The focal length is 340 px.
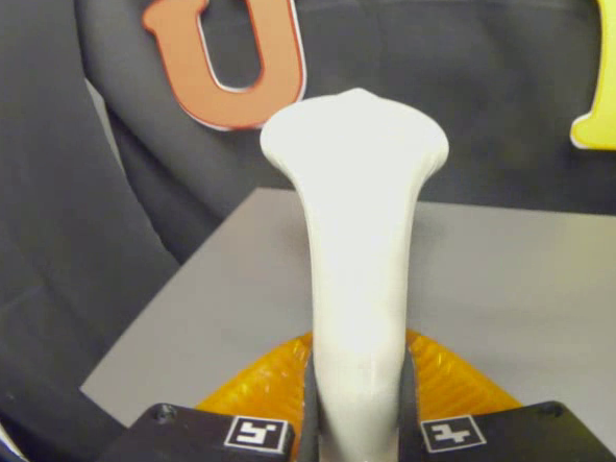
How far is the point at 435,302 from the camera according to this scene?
0.655 ft

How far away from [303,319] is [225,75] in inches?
16.83

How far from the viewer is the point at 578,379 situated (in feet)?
0.394

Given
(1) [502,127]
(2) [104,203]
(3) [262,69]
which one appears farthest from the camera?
(2) [104,203]

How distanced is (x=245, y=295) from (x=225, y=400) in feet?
0.450

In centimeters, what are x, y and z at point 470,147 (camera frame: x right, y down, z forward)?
(21.9, -12.8, 40.4)

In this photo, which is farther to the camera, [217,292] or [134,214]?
[134,214]

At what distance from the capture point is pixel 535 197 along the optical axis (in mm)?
417

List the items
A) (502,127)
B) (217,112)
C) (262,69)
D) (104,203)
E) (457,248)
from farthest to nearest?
1. (104,203)
2. (217,112)
3. (262,69)
4. (502,127)
5. (457,248)

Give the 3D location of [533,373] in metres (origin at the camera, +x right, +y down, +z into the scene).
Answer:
(0.116, 0.095, 0.137)

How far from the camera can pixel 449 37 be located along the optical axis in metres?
0.312

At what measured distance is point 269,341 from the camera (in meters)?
0.193

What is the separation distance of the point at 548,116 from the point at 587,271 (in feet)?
0.929

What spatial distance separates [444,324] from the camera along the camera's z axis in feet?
0.605

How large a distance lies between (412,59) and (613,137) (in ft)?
1.025

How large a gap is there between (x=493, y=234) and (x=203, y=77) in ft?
1.547

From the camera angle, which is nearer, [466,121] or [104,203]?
[466,121]

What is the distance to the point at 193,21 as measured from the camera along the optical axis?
0.389m

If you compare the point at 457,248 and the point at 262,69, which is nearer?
the point at 457,248

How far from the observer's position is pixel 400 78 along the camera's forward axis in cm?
37.3

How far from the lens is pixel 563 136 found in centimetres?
33.9

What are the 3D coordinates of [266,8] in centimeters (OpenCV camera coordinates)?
(-7.3, -33.7, 35.7)

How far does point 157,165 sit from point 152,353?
50.3cm
